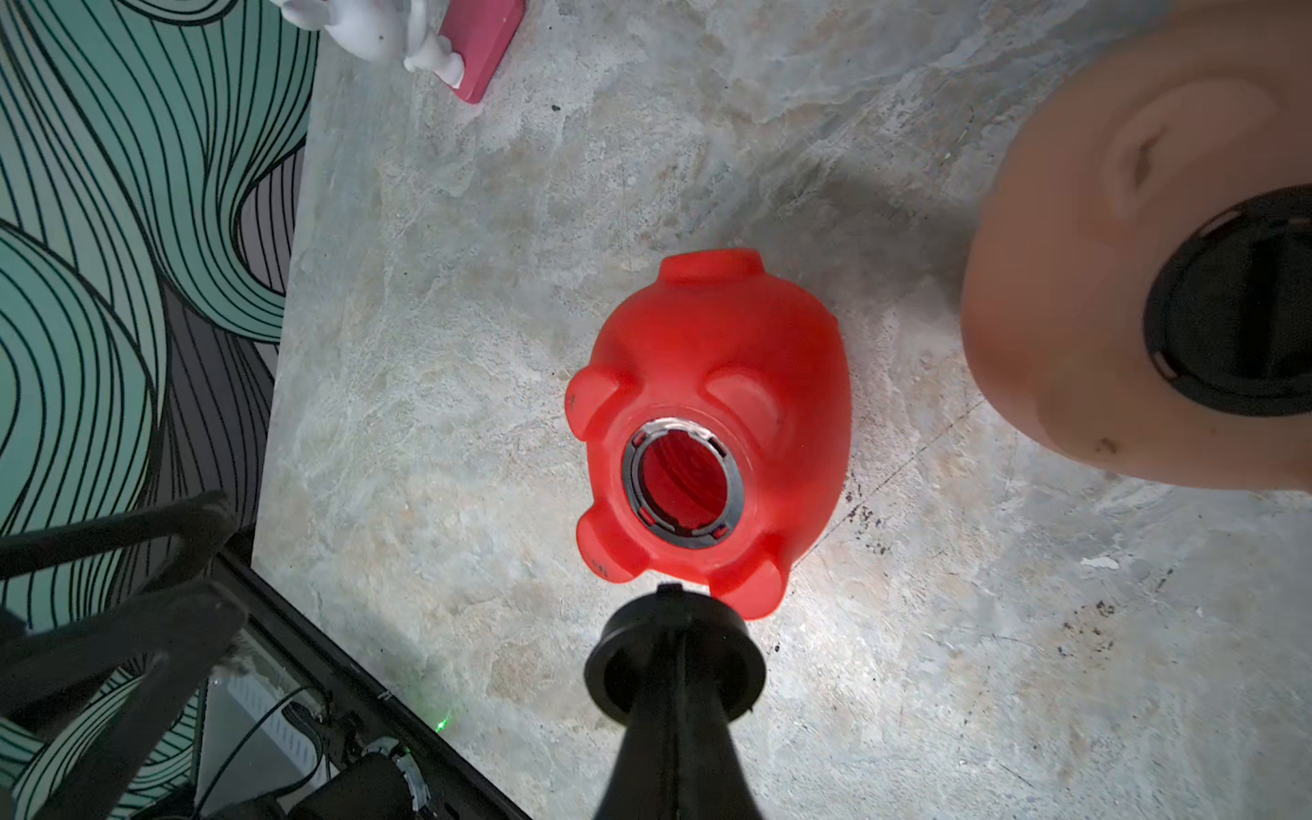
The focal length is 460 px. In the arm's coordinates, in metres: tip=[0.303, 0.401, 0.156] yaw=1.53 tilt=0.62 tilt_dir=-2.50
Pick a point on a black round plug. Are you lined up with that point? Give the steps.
Black round plug: at (617, 668)
Where the gripper would land if lowered vertically: (742, 577)
Gap right in the image ≈ -0.007 m
Gap up in the image ≈ 0.002 m
Image right, in the arm's axes = (cos(yaw), sin(yaw)) = (cos(1.53), sin(1.53)) = (0.041, 0.999)
Image up, in the arm's axes = (-sin(yaw), cos(yaw)) = (-0.999, 0.041)
Move = gap right * image right + gap up * image up = -0.007 * (0.041, 0.999) + 0.002 * (-0.999, 0.041) = (-0.002, -0.007) m
Target = tip + move = (0.303, 0.401) + (-0.002, -0.007) = (0.301, 0.394) m
Distance to move = sqrt((-0.002)^2 + (-0.007)^2) = 0.007 m
Lined up (within 0.02 m)? 0.007 < 0.02, so yes
